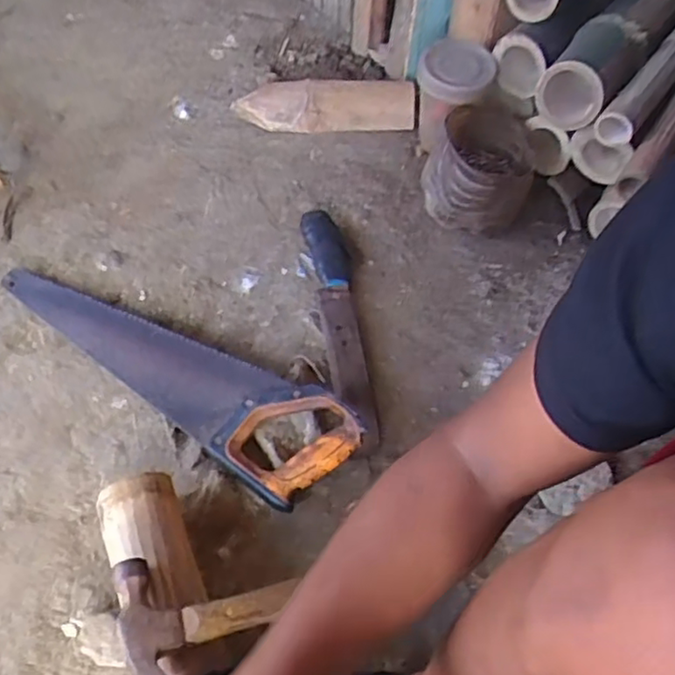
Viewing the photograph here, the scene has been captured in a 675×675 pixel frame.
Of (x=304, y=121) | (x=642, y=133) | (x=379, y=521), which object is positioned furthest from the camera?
(x=304, y=121)

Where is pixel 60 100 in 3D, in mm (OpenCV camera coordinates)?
(-459, -392, 1102)

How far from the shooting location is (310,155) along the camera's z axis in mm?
1042

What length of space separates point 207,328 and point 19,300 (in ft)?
0.813

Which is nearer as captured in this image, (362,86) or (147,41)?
(362,86)

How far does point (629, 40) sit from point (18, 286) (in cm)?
85.1

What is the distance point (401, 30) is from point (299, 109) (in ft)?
0.716

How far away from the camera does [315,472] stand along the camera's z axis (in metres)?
0.713

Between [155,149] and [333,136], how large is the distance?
28.3 cm

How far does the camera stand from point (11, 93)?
113.0 cm

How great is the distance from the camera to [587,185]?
0.992 metres

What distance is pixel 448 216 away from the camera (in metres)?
0.934

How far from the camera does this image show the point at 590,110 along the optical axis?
85.0 centimetres

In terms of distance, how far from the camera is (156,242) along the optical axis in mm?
932

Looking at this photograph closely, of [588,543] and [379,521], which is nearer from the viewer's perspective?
[588,543]

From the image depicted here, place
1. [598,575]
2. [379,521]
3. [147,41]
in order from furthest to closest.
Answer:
[147,41] > [379,521] > [598,575]

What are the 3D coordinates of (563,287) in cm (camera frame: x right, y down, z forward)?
(31.0, -6.9, 91.2)

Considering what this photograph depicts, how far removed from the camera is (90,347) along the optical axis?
32.32 inches

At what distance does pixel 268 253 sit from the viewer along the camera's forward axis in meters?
0.937

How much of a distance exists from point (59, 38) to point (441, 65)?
72.9 centimetres

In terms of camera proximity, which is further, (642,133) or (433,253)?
(433,253)

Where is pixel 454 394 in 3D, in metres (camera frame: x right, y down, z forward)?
(0.145, 0.071, 0.827)

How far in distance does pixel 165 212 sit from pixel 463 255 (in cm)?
43.8
